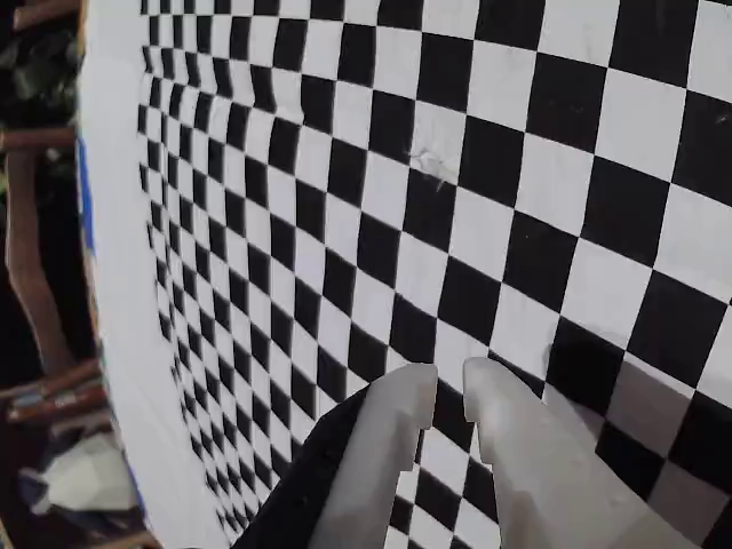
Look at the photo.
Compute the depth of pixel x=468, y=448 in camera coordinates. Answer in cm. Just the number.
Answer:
19.0
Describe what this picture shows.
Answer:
Two pale gripper fingers reach over a black-and-white checkered surface with a white border, with blurry brown and dark shapes in the background at the left.
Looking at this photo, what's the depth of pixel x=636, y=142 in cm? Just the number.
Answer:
12.5
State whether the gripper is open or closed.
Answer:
Nearly closed, with a small gap
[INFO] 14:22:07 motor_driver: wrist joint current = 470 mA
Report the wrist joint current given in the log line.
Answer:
The wrist joint current is 470 mA.
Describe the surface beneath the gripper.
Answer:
It is a flat surface with a black-and-white checkered pattern and a plain white border.
